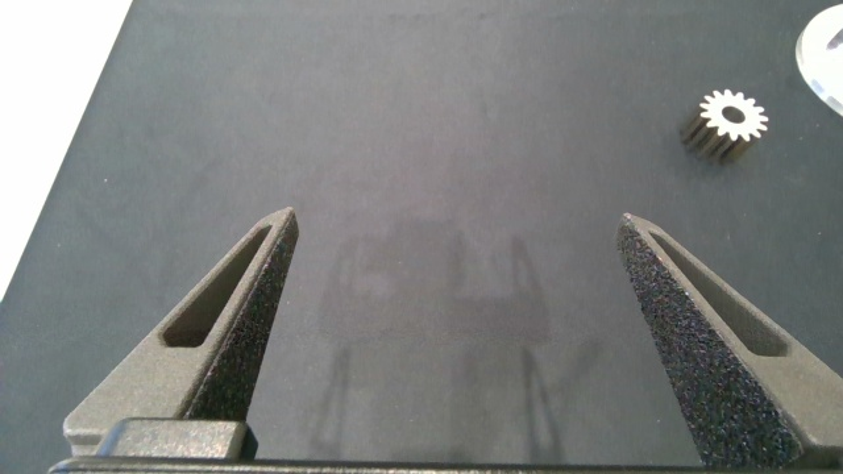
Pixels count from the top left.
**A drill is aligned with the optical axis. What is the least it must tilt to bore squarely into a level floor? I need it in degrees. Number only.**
25

